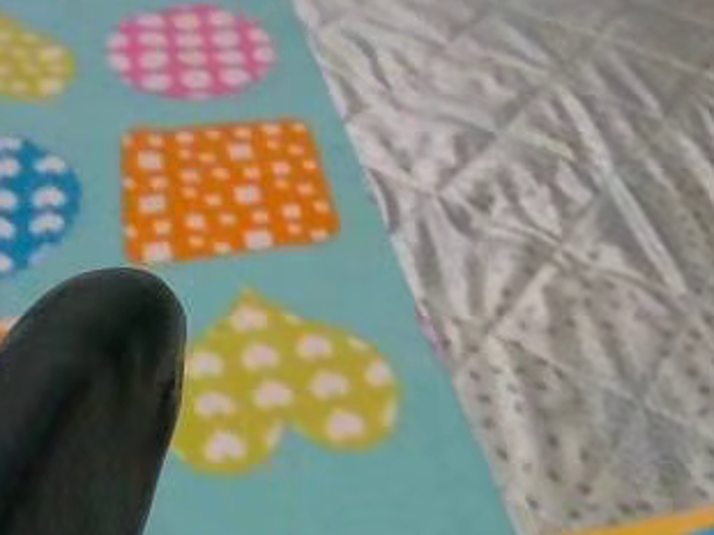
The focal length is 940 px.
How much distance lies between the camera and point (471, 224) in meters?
0.620

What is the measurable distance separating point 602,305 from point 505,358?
0.082 meters

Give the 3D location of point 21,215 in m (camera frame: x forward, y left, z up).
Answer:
(0.593, 0.205, 0.032)

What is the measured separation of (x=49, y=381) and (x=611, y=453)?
0.456 meters

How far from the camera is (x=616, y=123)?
2.374 feet

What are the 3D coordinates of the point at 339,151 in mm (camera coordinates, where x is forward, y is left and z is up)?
(669, 11, 82)

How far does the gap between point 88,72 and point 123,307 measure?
0.664 meters

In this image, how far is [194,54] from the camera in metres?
0.742

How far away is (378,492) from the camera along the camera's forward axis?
18.08 inches

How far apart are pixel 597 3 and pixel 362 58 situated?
25.8cm

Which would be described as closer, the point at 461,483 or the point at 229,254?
the point at 461,483

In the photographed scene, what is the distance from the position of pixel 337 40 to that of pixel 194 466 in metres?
0.428

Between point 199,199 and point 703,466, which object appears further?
point 199,199

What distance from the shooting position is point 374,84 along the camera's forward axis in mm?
736

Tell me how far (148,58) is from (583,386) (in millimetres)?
422

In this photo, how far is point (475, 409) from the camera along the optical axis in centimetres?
50.6

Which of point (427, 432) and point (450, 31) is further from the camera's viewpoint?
point (450, 31)

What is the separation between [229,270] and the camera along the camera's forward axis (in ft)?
1.872

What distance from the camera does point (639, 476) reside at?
19.01 inches

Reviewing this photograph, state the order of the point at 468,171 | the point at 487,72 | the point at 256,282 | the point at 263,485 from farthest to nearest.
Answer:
1. the point at 487,72
2. the point at 468,171
3. the point at 256,282
4. the point at 263,485

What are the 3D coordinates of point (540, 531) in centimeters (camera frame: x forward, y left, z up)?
(45.3, -9.1, -13.0)

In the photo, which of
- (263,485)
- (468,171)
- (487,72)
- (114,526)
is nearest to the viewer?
(114,526)

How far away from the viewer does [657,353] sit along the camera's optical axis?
0.546m
